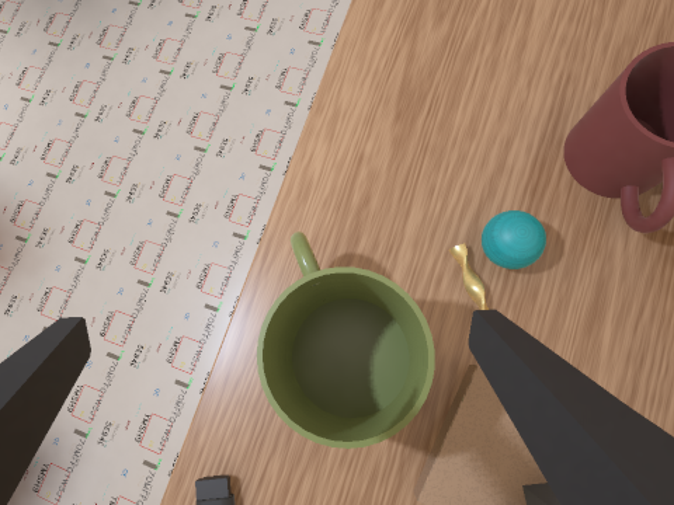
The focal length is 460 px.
Relative to the ball at (513, 239), point (170, 125) is further back by 86.9 cm.
Of point (233, 4) and the box at (476, 452), the one sitting further away is point (233, 4).
From the viewpoint of this photo, point (134, 96) is 120.1 cm away.
Ranking the mug at (344, 354) and point (38, 310) by depth, the farther comes out as point (38, 310).
